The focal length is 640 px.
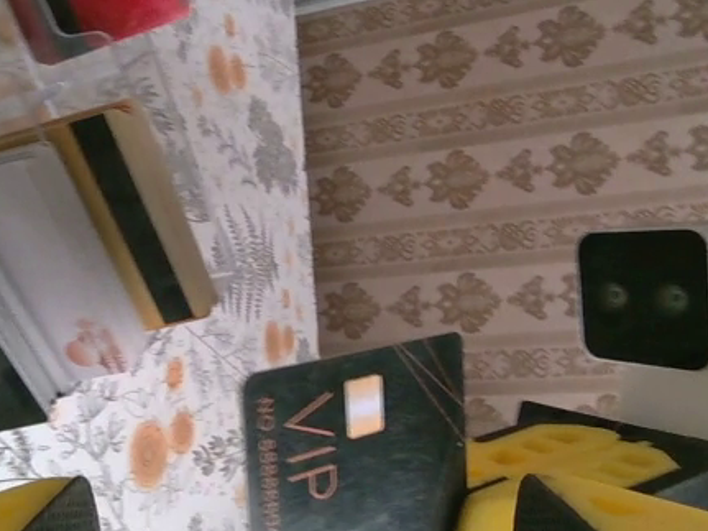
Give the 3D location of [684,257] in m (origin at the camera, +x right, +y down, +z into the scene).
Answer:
(0.092, -0.002, 0.188)

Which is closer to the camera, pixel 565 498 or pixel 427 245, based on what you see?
pixel 565 498

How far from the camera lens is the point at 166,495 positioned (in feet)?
1.247

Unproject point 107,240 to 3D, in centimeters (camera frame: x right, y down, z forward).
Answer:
(-8.7, -0.9, 21.8)

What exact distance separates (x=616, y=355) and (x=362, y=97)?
62.2cm

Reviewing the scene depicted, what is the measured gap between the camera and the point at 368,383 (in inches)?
4.94

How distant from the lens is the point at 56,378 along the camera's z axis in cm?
21.6

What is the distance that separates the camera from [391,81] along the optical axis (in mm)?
772

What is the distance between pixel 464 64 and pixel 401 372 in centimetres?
68.1

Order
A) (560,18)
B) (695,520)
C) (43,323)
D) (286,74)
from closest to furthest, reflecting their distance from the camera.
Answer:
1. (695,520)
2. (43,323)
3. (286,74)
4. (560,18)

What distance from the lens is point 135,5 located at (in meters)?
0.208

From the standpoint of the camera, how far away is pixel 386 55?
0.776 m

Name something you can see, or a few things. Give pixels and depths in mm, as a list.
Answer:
- dark VIP credit card (362, 484): 125 mm

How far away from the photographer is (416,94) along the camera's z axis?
30.06 inches

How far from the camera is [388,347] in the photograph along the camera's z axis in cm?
12.8

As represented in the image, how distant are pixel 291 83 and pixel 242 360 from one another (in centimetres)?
33.5

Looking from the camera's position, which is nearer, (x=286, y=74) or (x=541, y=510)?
(x=541, y=510)

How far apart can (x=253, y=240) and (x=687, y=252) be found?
1.334 feet
